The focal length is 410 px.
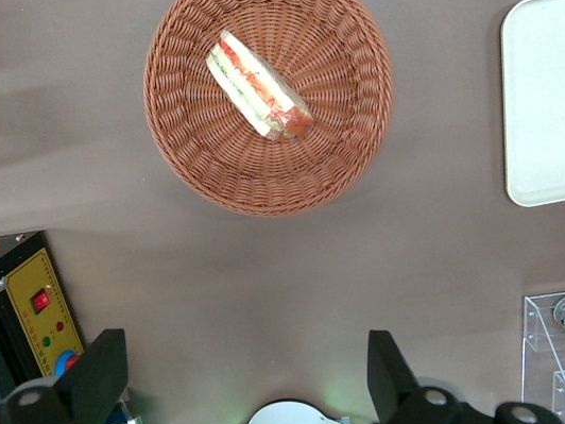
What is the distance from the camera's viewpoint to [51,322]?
58.9 cm

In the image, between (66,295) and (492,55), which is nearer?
(492,55)

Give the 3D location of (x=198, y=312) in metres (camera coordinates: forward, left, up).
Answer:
(0.649, 0.133, -0.158)

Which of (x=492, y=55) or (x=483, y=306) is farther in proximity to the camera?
(x=483, y=306)

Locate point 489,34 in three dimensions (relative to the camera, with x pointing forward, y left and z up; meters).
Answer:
(0.500, -0.254, 0.218)

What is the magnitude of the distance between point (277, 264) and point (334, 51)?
1.002 feet

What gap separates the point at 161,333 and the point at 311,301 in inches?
9.74

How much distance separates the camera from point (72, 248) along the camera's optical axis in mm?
615

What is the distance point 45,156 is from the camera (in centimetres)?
56.7

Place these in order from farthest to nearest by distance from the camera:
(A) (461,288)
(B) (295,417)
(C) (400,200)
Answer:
(B) (295,417) > (A) (461,288) > (C) (400,200)

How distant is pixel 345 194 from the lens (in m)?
0.575

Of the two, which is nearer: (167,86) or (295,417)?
(167,86)

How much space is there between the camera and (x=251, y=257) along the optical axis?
613 millimetres

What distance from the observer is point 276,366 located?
2.234 feet

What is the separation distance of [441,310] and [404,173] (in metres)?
0.231

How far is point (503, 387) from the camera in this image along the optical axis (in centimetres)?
68.5

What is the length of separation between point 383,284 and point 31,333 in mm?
497

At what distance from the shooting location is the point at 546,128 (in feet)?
1.760

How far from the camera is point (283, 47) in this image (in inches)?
19.53

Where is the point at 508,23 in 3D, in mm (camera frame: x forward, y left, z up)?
(494, -274, 228)

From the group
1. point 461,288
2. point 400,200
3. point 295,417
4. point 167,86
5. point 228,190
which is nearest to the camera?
point 167,86

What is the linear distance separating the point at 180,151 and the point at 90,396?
1.392 feet

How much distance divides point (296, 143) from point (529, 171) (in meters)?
0.320
